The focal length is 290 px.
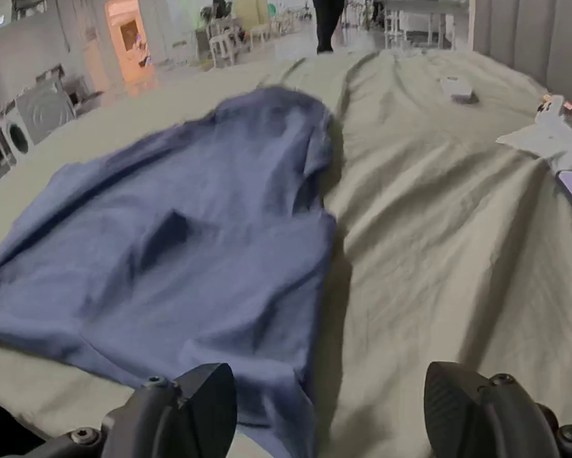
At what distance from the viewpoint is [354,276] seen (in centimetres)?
22.0

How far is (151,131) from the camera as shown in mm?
652

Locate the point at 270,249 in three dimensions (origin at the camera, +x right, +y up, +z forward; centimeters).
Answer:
(-1.3, -1.7, 24.1)

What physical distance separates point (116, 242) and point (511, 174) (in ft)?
1.531

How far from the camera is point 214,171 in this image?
373mm

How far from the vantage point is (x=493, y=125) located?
359 mm

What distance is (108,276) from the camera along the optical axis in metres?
0.262

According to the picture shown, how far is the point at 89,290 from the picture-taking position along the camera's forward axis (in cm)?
25.8

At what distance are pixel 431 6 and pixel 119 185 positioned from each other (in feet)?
11.190

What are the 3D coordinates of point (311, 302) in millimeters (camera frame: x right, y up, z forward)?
(17, -50, 195)

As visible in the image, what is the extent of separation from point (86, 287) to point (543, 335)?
40.8 cm

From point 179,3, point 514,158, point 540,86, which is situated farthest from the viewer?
point 179,3

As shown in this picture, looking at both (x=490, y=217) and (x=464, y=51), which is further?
(x=464, y=51)

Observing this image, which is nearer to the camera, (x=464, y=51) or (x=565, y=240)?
(x=565, y=240)

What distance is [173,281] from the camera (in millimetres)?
247

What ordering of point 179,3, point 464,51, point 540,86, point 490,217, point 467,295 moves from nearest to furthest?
point 467,295 < point 490,217 < point 540,86 < point 464,51 < point 179,3

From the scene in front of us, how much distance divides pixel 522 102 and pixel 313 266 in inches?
22.12

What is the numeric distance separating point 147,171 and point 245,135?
165mm

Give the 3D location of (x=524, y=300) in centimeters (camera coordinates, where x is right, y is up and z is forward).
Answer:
(17.5, -5.2, 16.3)

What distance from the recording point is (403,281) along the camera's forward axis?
0.206 m

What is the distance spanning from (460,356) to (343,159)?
0.868 feet

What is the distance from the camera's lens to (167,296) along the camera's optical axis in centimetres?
23.7

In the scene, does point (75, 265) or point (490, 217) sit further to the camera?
point (75, 265)
